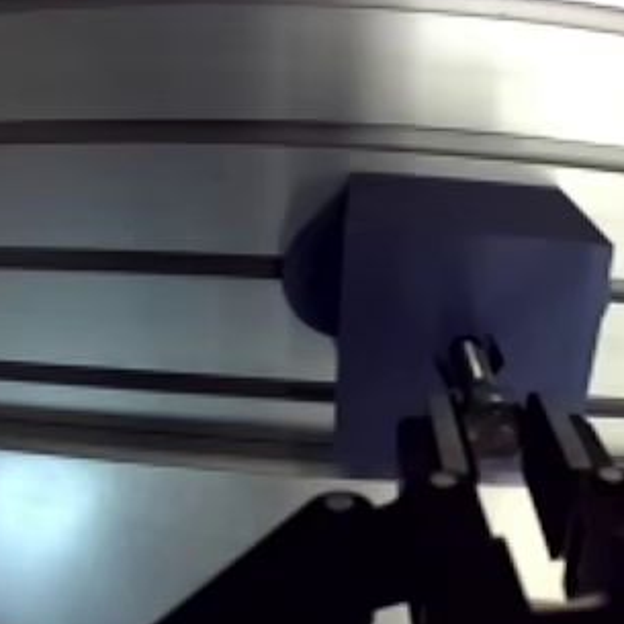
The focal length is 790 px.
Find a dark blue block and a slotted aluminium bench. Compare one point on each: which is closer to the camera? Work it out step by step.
Dark blue block: at (463, 285), depth ≈ 21.4 cm
Slotted aluminium bench: at (3, 181), depth ≈ 27.2 cm
Compare the depths: 21.4 < 27.2
Closer to the camera: dark blue block
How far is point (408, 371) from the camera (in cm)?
22.4
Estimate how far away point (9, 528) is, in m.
0.329
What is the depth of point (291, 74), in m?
0.256
